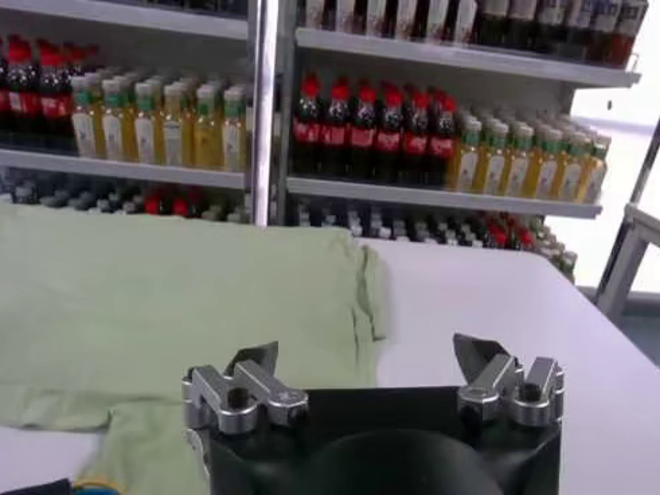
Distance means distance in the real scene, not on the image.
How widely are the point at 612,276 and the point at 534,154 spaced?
390 mm

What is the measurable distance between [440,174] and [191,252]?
2.669ft

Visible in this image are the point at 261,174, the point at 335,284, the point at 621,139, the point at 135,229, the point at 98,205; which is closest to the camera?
the point at 335,284

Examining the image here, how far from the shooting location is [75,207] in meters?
1.248

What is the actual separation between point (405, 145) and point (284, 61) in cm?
36.8

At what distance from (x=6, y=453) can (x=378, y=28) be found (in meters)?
1.080

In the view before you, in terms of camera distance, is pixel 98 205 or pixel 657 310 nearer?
pixel 98 205

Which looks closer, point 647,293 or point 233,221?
point 233,221

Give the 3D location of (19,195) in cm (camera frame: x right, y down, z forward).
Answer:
(-85.1, -14.2, 125.6)

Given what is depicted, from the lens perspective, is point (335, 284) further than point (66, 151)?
No

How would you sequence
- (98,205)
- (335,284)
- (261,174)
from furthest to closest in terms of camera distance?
1. (98,205)
2. (261,174)
3. (335,284)

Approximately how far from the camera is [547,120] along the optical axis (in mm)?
1264

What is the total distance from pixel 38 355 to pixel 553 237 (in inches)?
54.42

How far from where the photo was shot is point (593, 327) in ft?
1.631

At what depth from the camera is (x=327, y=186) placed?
1170mm

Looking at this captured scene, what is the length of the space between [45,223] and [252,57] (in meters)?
0.570

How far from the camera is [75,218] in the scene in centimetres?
63.0

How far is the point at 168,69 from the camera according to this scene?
4.405ft

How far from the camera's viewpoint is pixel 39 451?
0.313 meters

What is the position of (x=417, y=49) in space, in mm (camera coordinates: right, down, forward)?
(213, -481, 1056)

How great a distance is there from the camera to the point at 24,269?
50.3cm

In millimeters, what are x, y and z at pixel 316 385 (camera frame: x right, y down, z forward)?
(-11, 119, 380)

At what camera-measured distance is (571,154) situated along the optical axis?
1163 millimetres
